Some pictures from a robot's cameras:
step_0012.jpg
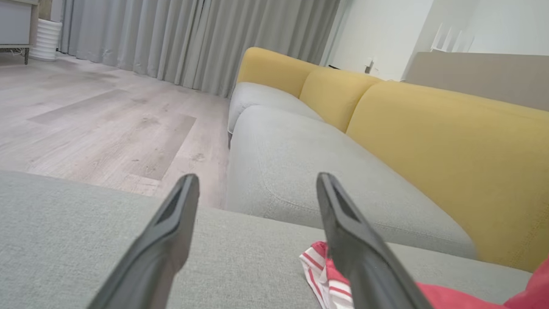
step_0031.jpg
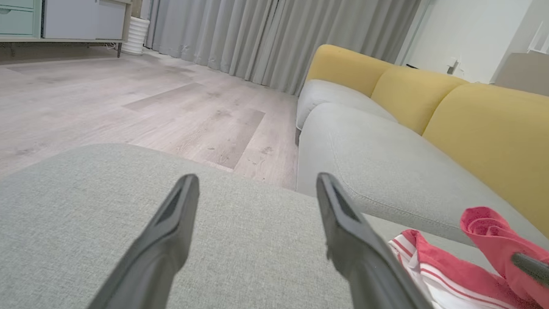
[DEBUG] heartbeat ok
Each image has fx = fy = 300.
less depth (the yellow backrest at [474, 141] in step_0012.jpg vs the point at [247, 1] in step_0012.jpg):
The yellow backrest at [474, 141] in step_0012.jpg.
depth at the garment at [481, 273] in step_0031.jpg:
0.300 m.
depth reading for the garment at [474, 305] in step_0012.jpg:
0.324 m.
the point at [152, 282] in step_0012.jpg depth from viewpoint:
0.063 m.
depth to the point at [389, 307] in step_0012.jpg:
0.061 m.
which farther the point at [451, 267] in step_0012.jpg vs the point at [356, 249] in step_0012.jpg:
The point at [451, 267] in step_0012.jpg.
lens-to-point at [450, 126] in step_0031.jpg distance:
1.402 m.
